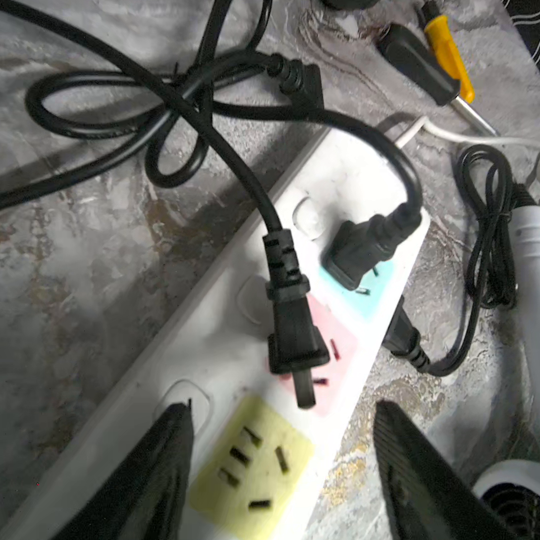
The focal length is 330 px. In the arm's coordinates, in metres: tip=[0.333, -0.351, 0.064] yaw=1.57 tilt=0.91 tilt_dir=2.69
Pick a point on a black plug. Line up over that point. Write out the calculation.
Black plug: at (297, 346)
Spot straight below the gripper: (254, 411)
Error right in the picture ≈ 0.005 m
Error up in the picture ≈ 0.020 m
Picture right, in the arm's axes = (cos(yaw), sin(yaw)) = (cos(1.57), sin(1.57)) = (0.001, 1.000)
Picture up, in the arm's axes = (-sin(yaw), cos(yaw)) = (-1.000, 0.001)
Move = error right × picture right + error up × picture up = 0.005 × (0.001, 1.000) + 0.020 × (-1.000, 0.001) = (-0.020, 0.005) m
Goal = tip + move = (0.333, -0.351) + (-0.020, 0.005) = (0.313, -0.346) m
Distance to move = √((-0.020)² + 0.005²) = 0.021 m
Already lined up (within 0.02 m)? 0.021 ≥ 0.02, so no
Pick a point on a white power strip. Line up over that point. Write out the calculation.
White power strip: at (264, 445)
Spot straight below the gripper: (254, 411)
Error right in the picture ≈ 0.005 m
Error up in the picture ≈ -0.010 m
Picture right, in the arm's axes = (cos(yaw), sin(yaw)) = (cos(1.57), sin(1.57)) = (0.001, 1.000)
Picture up, in the arm's axes = (-sin(yaw), cos(yaw)) = (-1.000, 0.001)
Move = error right × picture right + error up × picture up = 0.005 × (0.001, 1.000) + (-0.010) × (-1.000, 0.001) = (0.010, 0.005) m
Goal = tip + move = (0.333, -0.351) + (0.010, 0.005) = (0.343, -0.346) m
Distance to move = √(0.010² + 0.005²) = 0.011 m
Already lined up (within 0.02 m)? 0.011 < 0.02, so yes
